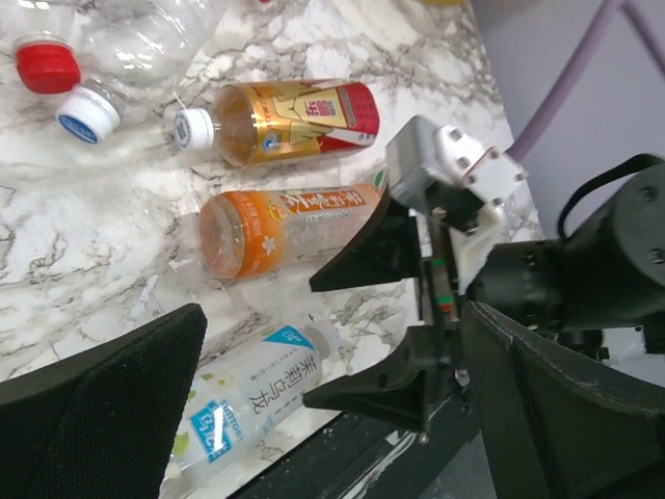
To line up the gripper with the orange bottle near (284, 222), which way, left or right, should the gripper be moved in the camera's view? left
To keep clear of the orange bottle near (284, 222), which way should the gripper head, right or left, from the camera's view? right
